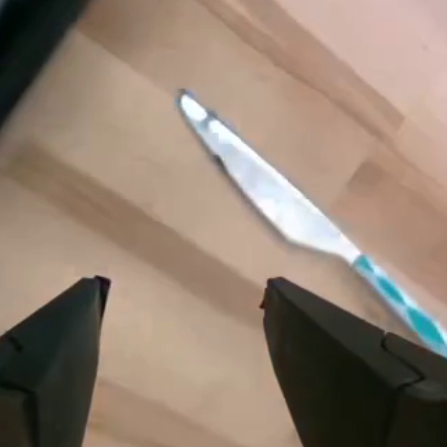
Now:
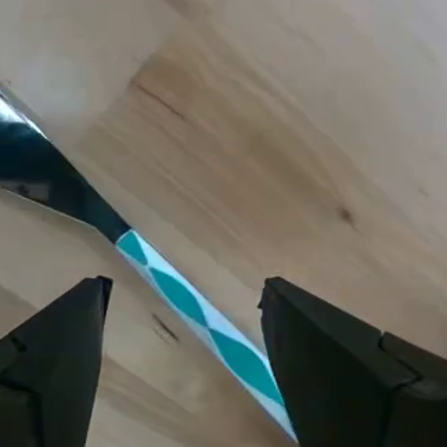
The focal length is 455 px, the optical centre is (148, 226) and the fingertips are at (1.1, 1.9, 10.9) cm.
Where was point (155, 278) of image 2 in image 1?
[377, 280]
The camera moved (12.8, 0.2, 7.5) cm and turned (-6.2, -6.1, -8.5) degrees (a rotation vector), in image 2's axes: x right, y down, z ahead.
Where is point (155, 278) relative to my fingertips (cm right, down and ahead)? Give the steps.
Match in image 1: (377, 280)
Lens distortion: small
With the camera's turn undone = (377, 280) rotated by (6.2, 6.1, 8.5) degrees = (431, 271)
Disparity in x = 431 - 155 = 276 px
Pixels from centre = 431 - 148 = 283 px
Depth = (focal length * move right - pixels from centre * move ahead) / disparity = (455 * 12.8 - 283 * 7.5) / 276 = (5824 - 2122.5) / 276 = 3701.5 / 276 = 13.4 cm
Right of the camera = (x - centre x) * depth / focal length = (155 - 148) * 13.4 / 455 = 0.2 cm
Down from the camera = (y - centre y) * depth / focal length = (278 - 226) * 13.4 / 455 = 1.5 cm
From the fingertips = (right, down, depth) - fingertips = (0.2, 1.5, 13.4) - (1.1, 1.9, 10.9) = (-0.9, -0.4, 2.5) cm
Would closing now pinch that exact spot? no
